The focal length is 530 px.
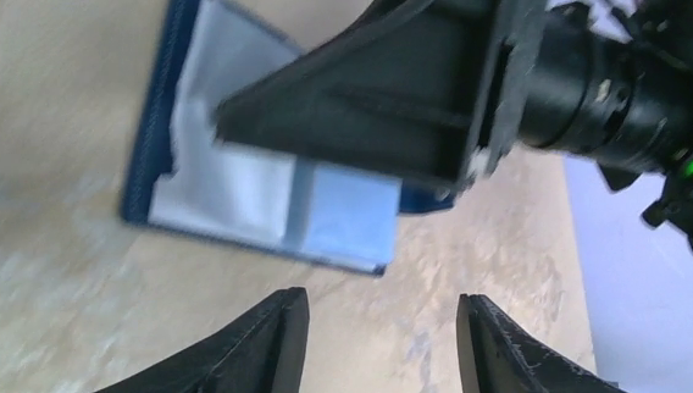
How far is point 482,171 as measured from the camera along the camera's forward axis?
0.619 feet

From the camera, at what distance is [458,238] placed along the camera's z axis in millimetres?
394

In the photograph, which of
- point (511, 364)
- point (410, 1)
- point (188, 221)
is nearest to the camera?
point (511, 364)

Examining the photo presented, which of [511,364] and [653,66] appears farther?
[653,66]

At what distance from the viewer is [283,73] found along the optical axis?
0.172 m

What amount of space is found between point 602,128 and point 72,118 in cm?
20.4

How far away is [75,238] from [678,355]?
697mm

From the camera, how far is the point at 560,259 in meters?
0.561

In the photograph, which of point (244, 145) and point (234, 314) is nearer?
point (244, 145)

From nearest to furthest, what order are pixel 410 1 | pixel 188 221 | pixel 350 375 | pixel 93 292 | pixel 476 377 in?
pixel 476 377
pixel 410 1
pixel 93 292
pixel 188 221
pixel 350 375

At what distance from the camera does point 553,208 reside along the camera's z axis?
0.553 meters

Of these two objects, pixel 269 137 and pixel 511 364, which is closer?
pixel 511 364

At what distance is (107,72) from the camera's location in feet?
0.678

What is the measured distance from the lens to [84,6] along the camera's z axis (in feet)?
0.664

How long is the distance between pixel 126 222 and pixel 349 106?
3.82 inches

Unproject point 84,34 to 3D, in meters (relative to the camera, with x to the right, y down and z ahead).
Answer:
(-0.093, -0.058, 0.202)

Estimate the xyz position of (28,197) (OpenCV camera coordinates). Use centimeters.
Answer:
(-10.3, 0.0, 18.4)

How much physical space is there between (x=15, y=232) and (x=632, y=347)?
70.3cm

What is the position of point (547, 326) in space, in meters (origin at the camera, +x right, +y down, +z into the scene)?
(0.208, 0.134, 0.520)

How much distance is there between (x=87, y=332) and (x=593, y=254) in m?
0.605

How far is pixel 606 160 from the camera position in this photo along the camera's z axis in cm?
23.0

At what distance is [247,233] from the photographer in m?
0.245

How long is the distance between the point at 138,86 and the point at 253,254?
8.6 cm
